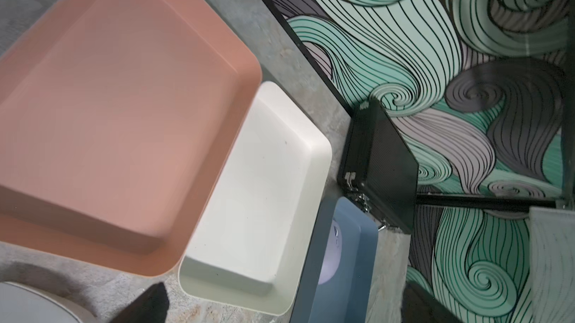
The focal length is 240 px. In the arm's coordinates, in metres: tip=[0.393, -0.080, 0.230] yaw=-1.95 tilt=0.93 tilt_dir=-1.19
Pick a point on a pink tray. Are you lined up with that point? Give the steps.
Pink tray: at (96, 103)
Where the gripper would land, going straight down: (141, 225)
Offset right in the picture: about -0.045 m
Offset up in the picture: about 0.113 m
Picture right, in the arm's axes = (cos(yaw), sin(yaw)) = (cos(-1.95), sin(-1.95)) = (-0.370, -0.929)
Picture up, in the arm's axes = (-sin(yaw), cos(yaw)) = (0.929, -0.370)
Move = offset right * picture right + offset up * picture up = -0.045 * (-0.370, -0.929) + 0.113 * (0.929, -0.370) = (0.122, 0.000) m
New position = tip + move = (0.393, -0.080) + (0.122, 0.000) = (0.515, -0.080) m
Length of the move = sqrt(0.122^2 + 0.000^2) = 0.122 m
Lined up (within 0.02 m)? 0.122 >= 0.02, so no
